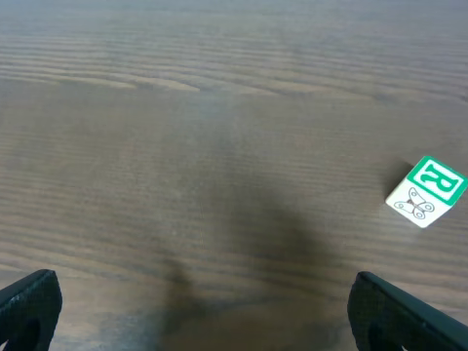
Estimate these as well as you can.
Query: gripper aperture needed for the block at 428,191?
A: 4.1 cm
B: 2.0 cm
Result: A: 4.1 cm
